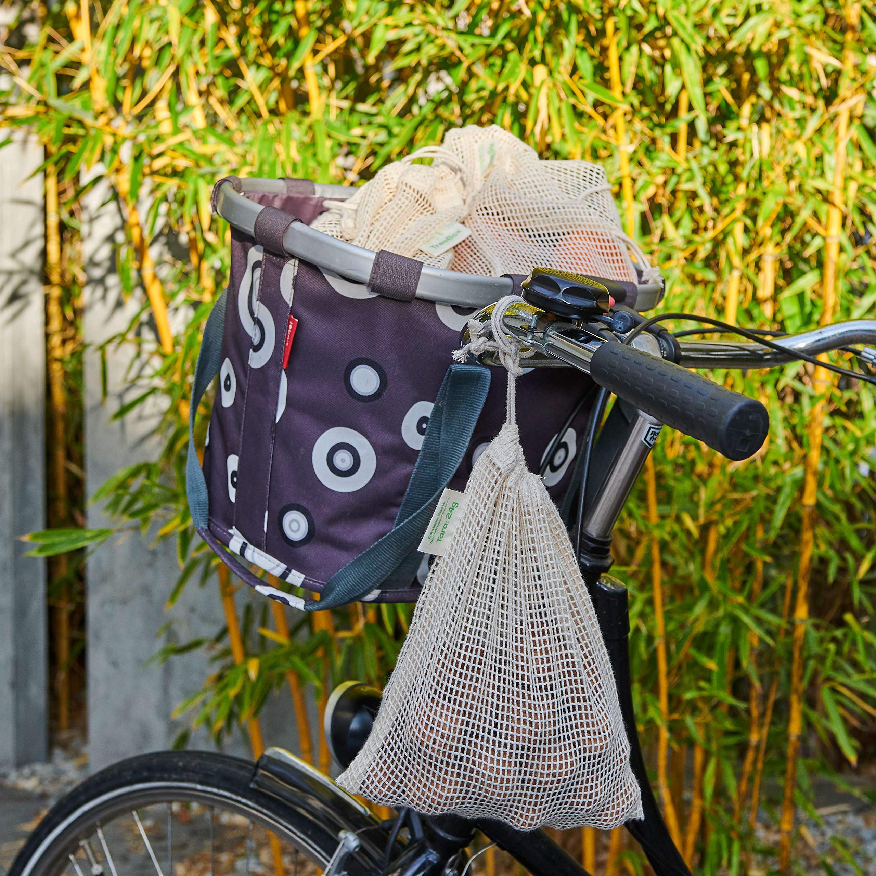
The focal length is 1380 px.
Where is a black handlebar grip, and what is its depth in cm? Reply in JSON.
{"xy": [683, 399], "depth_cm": 83.6}
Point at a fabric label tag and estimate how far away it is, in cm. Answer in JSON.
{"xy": [443, 523], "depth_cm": 101.2}
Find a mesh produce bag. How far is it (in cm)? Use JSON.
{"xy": [504, 665], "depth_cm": 94.2}
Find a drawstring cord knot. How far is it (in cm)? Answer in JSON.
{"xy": [497, 347], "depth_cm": 94.2}
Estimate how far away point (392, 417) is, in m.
1.021
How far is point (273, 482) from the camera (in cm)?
106.3
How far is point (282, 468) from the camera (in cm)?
105.6
